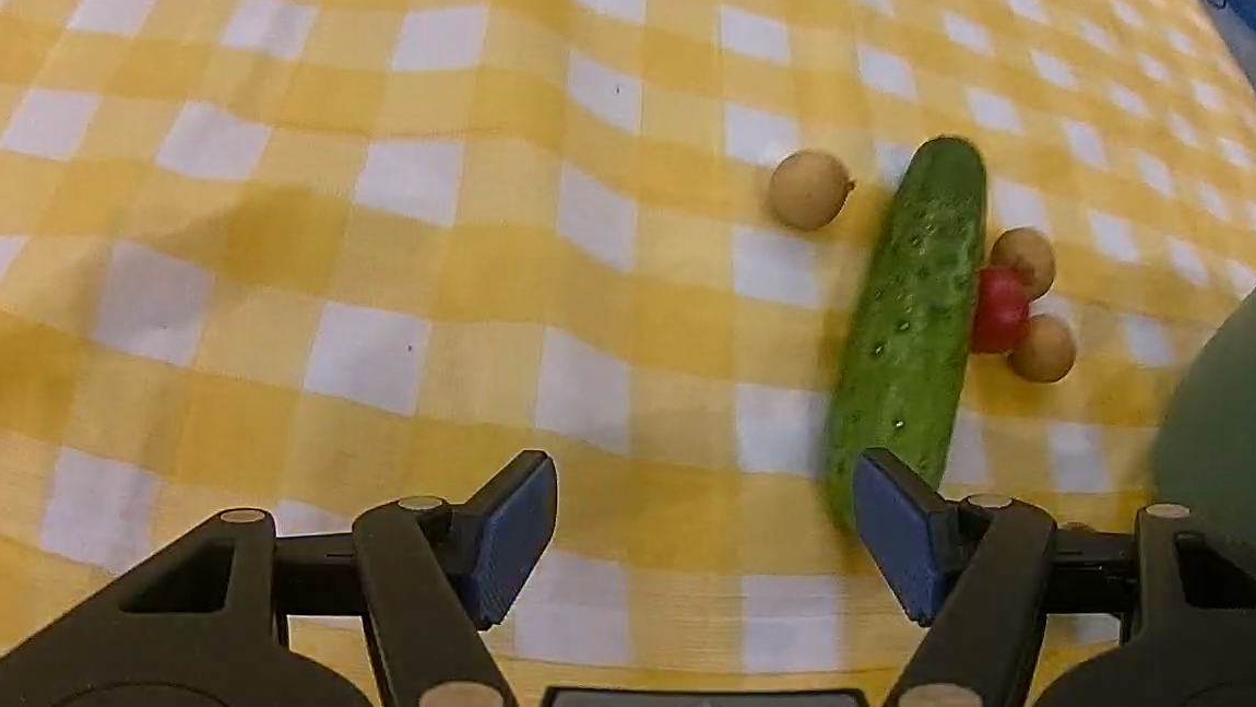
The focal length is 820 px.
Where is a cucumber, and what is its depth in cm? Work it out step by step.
Location: (909, 320)
Opposite edges: (847, 325), (967, 348)
Apparent size = sqrt((967 - 847)^2 + (348 - 325)^2) = 122 px
Actual size: about 3.7 cm
Depth = focal length * actual size / apparent size = 820 * 3.7 / 122 = 24.9 cm
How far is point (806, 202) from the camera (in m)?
0.264
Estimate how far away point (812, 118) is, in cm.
30.8
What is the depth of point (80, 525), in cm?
14.4
